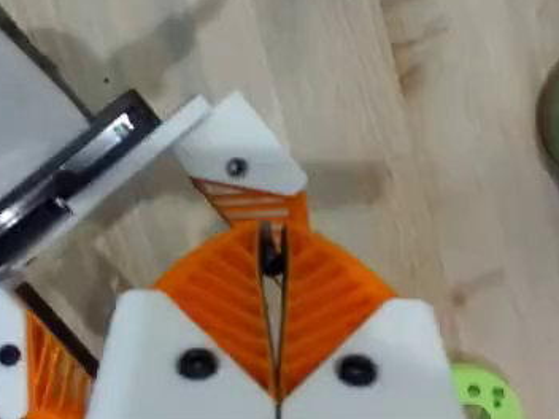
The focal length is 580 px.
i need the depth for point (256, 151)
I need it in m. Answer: Its depth is about 0.259 m.
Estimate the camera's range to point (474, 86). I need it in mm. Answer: Somewhere near 445 mm.
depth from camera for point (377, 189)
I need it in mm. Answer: Maybe 444 mm.
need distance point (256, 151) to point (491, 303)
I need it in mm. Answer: Estimated: 283 mm.
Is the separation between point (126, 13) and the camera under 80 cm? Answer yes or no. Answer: yes
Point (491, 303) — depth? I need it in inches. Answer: It's 18.0 in away.
